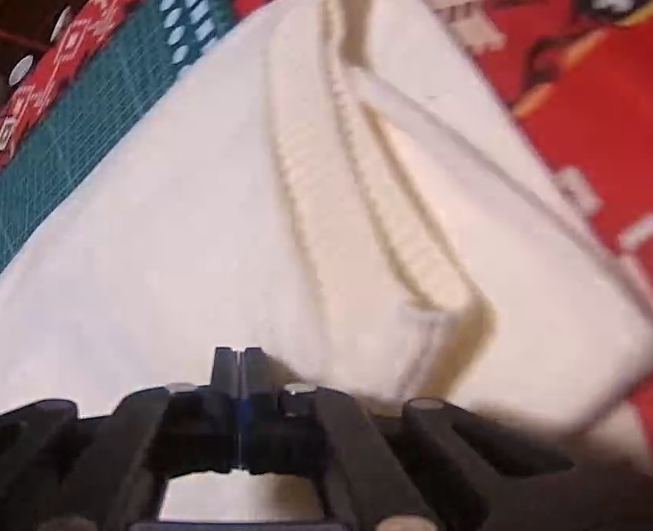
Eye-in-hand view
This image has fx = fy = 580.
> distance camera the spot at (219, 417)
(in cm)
The camera sees the spot at (219, 417) at a depth of 9.9 cm.
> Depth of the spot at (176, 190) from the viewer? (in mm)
The depth of the spot at (176, 190) is 227 mm.
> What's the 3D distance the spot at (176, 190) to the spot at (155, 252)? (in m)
The actual distance between the spot at (176, 190) and the spot at (155, 252) is close to 0.027 m.
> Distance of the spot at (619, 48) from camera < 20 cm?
yes
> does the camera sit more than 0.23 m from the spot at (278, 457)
no
